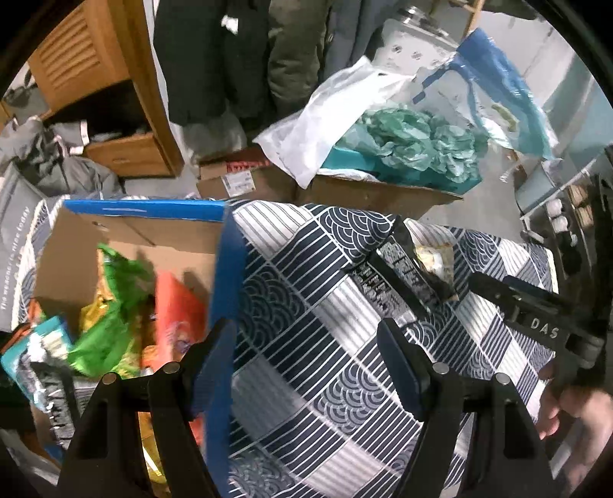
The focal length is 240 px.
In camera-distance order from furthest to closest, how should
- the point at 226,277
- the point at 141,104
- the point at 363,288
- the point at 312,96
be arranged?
the point at 141,104, the point at 312,96, the point at 363,288, the point at 226,277

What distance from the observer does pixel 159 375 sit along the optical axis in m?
0.064

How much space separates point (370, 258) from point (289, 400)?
16.9 centimetres

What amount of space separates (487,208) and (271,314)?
1115mm

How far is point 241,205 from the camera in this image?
0.279m

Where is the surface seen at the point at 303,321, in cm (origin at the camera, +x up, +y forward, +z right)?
(-6.6, 23.6, -0.1)

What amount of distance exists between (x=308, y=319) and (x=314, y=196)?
1.027ft

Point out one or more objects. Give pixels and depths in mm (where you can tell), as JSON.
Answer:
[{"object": "green bag", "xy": [111, 326], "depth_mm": 137}, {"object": "tablecloth", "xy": [306, 383], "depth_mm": 217}, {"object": "wooden cabinet", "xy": [91, 57]}, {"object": "orange packet", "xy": [176, 318], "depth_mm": 166}]

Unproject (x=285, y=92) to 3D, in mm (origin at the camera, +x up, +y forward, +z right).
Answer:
(274, 318, -33)

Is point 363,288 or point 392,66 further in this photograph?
point 392,66

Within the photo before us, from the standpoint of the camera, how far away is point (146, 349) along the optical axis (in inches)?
6.72

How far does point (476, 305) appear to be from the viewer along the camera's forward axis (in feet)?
0.933

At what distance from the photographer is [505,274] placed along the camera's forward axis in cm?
29.8

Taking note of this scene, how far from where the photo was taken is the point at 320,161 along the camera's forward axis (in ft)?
1.152

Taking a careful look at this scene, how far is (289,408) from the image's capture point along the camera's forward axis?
0.676ft

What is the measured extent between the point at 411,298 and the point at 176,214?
24.0cm

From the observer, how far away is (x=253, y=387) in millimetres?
215

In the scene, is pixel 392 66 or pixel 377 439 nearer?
pixel 377 439
